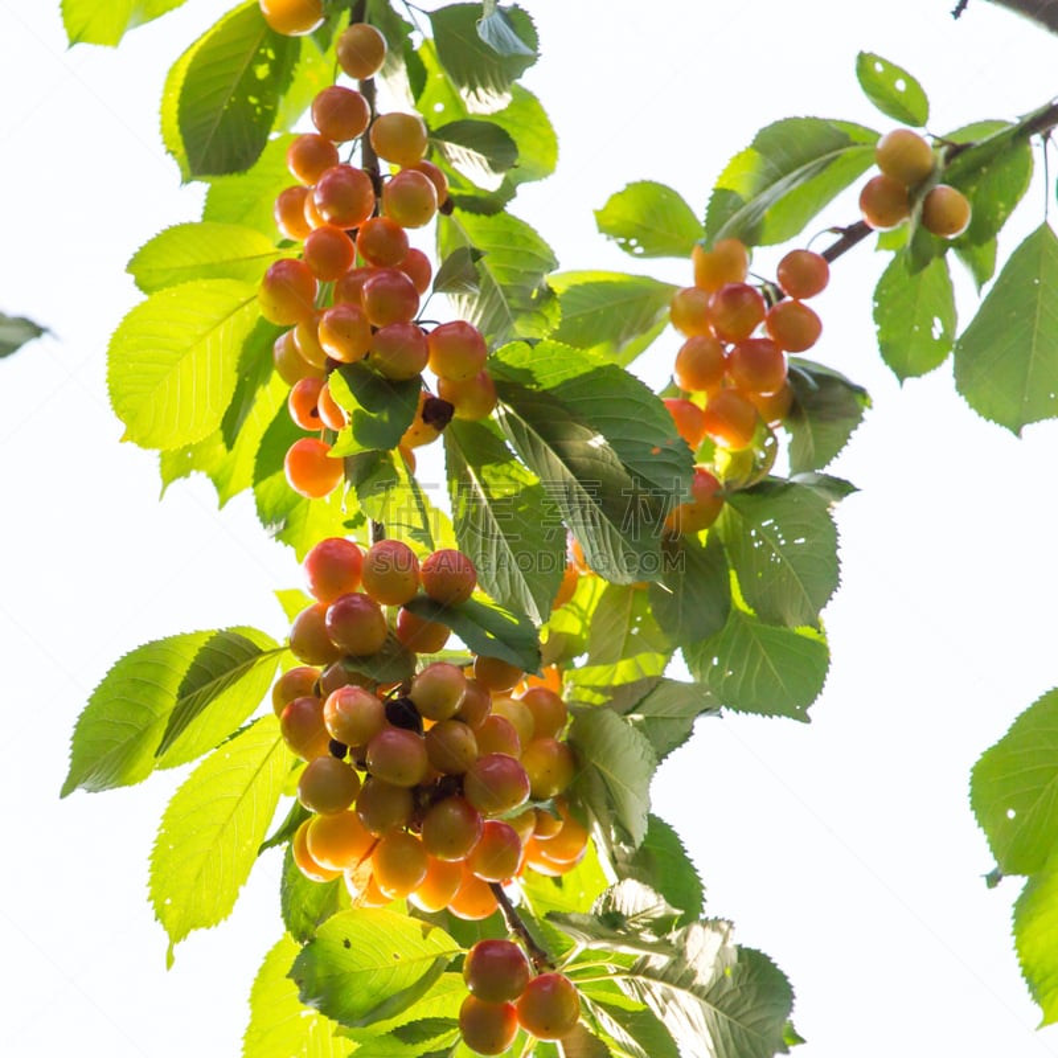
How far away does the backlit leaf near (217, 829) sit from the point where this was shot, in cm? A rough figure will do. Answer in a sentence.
That's 57 cm.
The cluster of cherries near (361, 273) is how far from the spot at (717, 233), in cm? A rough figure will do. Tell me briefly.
Close to 23 cm.
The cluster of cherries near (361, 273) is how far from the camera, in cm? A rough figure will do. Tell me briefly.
Roughly 54 cm.
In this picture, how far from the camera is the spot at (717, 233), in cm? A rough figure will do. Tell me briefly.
Close to 73 cm.
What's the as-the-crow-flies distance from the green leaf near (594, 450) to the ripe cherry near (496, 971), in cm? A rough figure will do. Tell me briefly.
Around 15 cm, point to point.
